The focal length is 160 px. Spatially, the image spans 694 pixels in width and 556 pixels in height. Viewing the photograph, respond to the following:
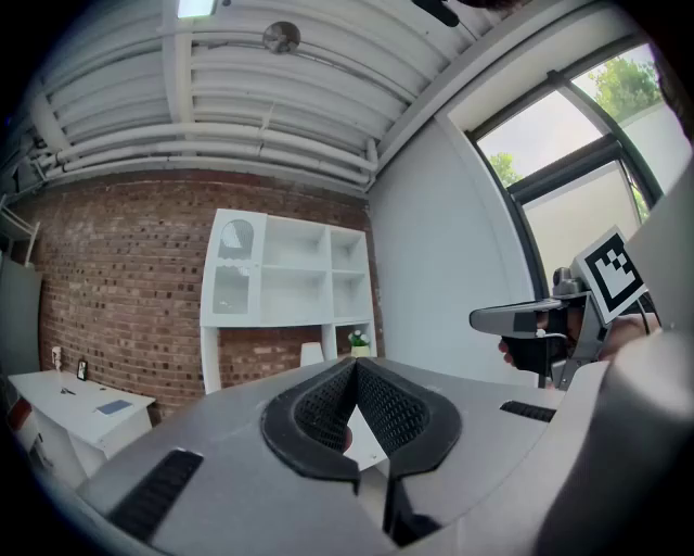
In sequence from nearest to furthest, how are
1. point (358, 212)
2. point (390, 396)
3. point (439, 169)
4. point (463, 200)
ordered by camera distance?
point (390, 396) → point (463, 200) → point (439, 169) → point (358, 212)

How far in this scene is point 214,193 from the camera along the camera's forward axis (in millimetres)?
1024

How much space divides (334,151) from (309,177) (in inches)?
16.53

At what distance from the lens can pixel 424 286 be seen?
1127 mm

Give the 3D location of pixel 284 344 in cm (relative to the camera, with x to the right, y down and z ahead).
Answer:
(-46.6, 47.5, 105.4)

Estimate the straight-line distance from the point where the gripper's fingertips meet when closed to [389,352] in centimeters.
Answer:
144.5

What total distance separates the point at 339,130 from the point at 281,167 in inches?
26.40

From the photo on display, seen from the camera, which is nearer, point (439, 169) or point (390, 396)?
point (390, 396)

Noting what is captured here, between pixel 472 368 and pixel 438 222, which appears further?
pixel 438 222

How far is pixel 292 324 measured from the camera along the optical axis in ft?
2.767

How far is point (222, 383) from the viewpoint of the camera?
792 mm

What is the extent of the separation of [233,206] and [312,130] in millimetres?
982

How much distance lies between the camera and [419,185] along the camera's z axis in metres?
1.164

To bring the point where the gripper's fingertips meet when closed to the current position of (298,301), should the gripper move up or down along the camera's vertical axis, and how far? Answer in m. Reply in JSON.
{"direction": "down", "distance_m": 0.118}

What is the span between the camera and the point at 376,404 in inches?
3.11

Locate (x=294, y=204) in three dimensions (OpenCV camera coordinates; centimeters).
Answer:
(-50.3, -63.8, 134.1)

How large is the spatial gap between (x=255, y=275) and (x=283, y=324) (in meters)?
0.298

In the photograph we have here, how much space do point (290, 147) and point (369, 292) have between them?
134.6 centimetres

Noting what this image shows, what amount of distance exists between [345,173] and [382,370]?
1.569m

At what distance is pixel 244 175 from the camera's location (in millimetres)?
1179

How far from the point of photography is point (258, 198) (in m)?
1.201

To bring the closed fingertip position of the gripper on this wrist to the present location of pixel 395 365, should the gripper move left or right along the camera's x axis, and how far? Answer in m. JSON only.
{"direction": "right", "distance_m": 0.020}

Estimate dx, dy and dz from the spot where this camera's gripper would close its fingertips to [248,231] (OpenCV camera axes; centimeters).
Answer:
(-58.7, -30.8, 71.4)

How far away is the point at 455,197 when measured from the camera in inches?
35.75

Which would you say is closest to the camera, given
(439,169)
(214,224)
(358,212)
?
(214,224)

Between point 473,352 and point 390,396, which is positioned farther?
point 473,352

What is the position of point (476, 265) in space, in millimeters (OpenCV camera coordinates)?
(717, -65, 810)
